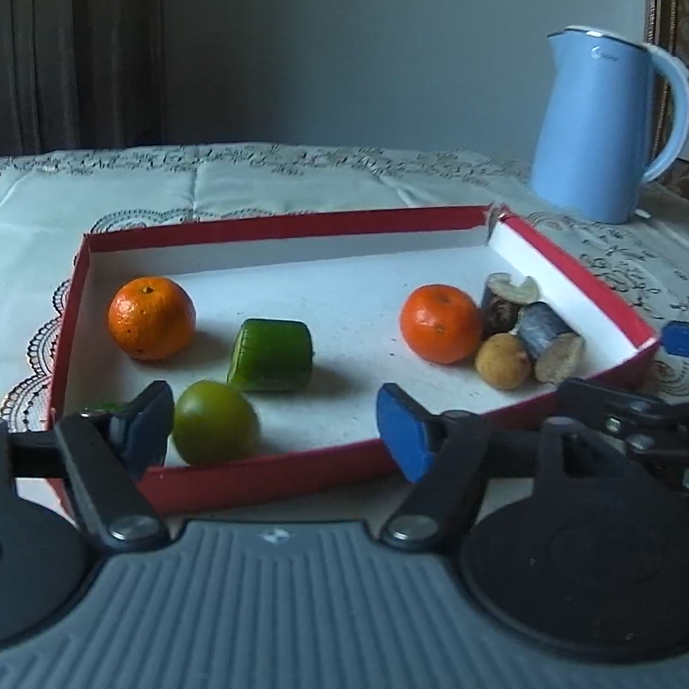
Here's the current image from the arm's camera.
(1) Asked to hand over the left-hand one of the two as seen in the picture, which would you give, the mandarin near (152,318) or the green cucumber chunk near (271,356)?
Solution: the mandarin
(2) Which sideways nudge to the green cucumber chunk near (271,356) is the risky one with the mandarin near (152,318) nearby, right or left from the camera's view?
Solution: left
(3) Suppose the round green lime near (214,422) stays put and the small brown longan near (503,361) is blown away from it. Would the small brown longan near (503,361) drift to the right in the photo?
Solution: yes
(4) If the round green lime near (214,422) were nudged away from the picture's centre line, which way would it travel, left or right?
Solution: left
